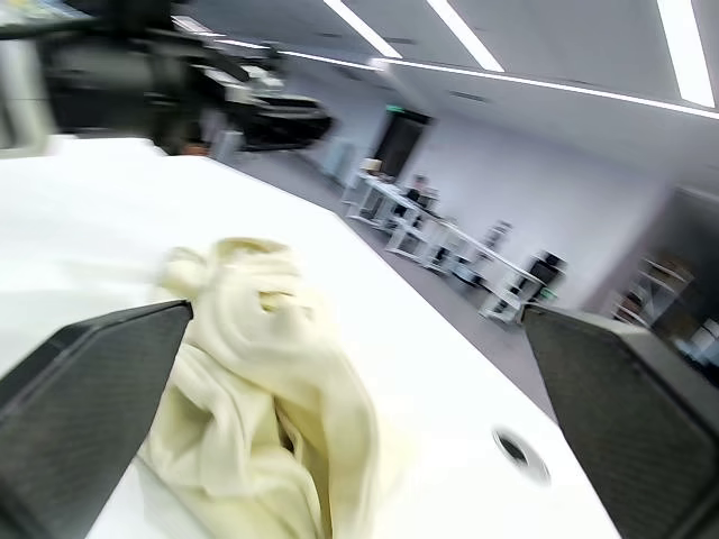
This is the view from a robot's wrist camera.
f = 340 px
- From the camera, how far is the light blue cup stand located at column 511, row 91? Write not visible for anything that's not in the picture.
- not visible
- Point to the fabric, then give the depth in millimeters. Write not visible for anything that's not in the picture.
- column 271, row 382, 172 mm
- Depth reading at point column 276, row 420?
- 177 mm.
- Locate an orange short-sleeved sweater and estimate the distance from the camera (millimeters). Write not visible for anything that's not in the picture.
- not visible
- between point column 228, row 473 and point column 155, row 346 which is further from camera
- Point column 228, row 473.
